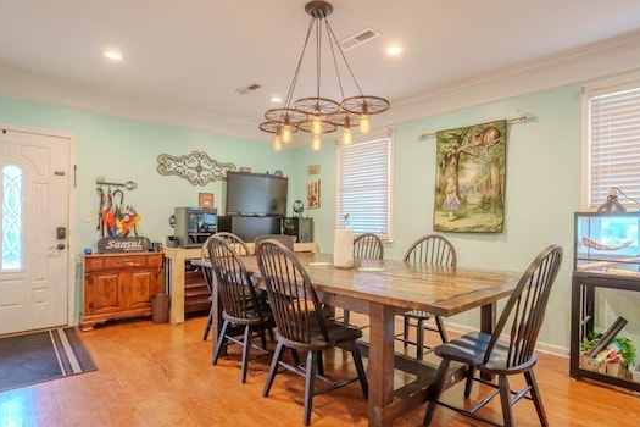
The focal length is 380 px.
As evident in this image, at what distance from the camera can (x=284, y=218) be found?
544 cm

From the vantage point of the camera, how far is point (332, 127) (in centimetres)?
325

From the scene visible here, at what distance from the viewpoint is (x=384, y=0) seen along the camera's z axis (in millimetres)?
2353

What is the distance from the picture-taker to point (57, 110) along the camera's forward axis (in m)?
4.07

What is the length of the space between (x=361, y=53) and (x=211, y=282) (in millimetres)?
2323

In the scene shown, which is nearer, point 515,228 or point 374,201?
point 515,228

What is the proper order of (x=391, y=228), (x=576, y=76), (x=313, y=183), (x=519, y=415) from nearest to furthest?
(x=519, y=415) → (x=576, y=76) → (x=391, y=228) → (x=313, y=183)

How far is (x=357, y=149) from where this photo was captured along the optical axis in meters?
4.90

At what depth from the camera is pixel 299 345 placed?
2116 millimetres

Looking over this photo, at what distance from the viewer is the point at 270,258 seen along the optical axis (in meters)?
2.23

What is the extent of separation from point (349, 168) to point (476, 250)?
206cm

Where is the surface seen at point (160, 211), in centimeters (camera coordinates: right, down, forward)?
(-191, -2, 466)

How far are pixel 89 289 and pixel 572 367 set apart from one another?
14.3 ft

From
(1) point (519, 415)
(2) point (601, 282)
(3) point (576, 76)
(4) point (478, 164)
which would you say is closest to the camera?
(1) point (519, 415)

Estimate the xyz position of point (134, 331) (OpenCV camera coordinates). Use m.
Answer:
(-1.85, 1.19, 3.88)

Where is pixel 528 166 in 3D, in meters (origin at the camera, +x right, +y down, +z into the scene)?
(1.87, -0.42, 3.26)

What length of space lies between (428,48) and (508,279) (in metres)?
1.91

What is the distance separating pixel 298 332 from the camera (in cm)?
215

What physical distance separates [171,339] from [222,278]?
1279 millimetres

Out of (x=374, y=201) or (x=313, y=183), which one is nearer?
(x=374, y=201)

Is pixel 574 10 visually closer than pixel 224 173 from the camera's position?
Yes

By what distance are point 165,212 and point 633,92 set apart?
4776 mm

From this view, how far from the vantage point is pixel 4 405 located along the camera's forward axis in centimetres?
236
